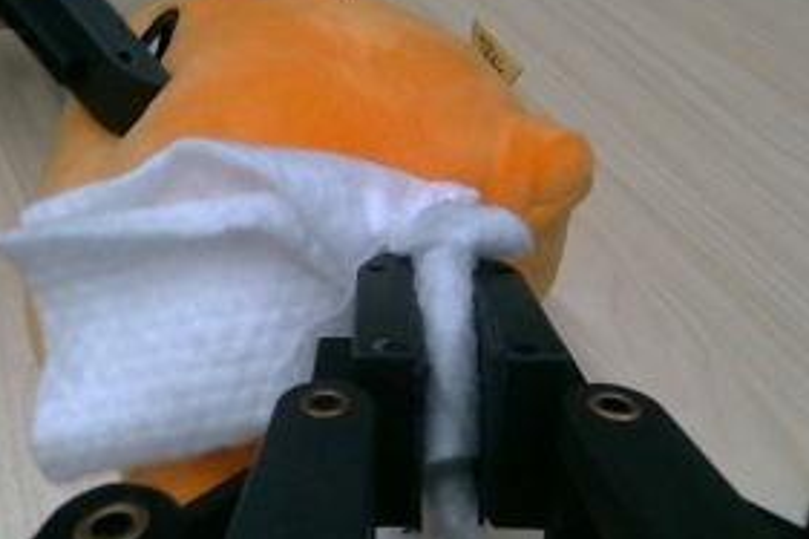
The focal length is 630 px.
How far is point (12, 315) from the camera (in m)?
0.201
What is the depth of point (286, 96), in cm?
12.2
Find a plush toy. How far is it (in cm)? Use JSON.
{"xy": [306, 67], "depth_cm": 13.0}
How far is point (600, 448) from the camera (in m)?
0.062
